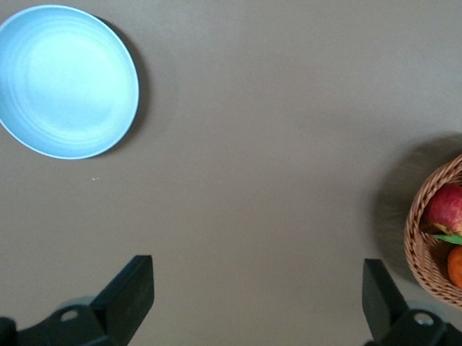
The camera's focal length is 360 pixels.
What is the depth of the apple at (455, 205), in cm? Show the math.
Actual size ≈ 6.4 cm
Edge pixels: (451, 234), (458, 185)
Apparent size = √((458 - 451)² + (234 - 185)²) = 49 px
Distance from the camera = focal length × actual size / apparent size = 360 × 6.4 / 49 = 47.0 cm
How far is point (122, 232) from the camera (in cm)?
53.5
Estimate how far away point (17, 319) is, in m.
0.56
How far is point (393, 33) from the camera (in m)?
0.48
